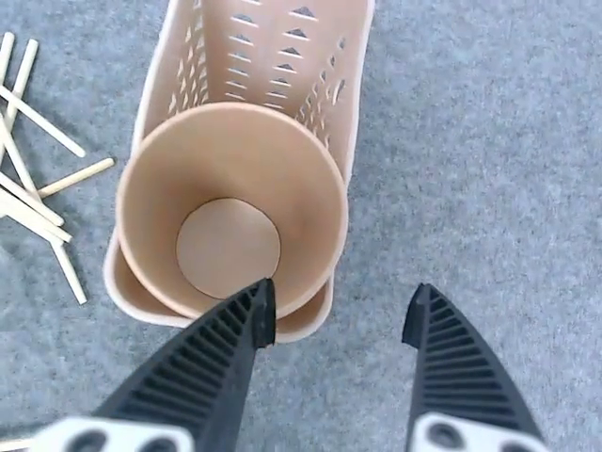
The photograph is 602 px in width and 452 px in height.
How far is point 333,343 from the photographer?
12.30 inches

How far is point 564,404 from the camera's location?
13.12 inches

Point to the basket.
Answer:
[274,48]

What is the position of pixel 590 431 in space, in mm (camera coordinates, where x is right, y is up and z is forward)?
(231, -166, 333)

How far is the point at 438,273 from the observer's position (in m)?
0.332

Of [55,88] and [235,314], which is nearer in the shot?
[235,314]

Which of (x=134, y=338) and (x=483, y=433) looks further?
(x=134, y=338)

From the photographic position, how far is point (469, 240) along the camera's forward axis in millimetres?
339

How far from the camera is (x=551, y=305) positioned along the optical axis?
1.123 feet

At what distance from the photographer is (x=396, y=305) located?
0.324 metres

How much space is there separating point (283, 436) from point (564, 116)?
344 mm

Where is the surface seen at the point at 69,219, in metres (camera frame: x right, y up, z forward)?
(-0.147, 0.001, 0.277)

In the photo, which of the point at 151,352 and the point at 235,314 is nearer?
the point at 235,314

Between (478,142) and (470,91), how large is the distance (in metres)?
0.043

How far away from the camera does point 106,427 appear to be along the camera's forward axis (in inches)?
2.94

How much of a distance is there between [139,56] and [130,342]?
19.5cm

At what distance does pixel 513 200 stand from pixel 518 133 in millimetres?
58

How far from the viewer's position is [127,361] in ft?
0.895
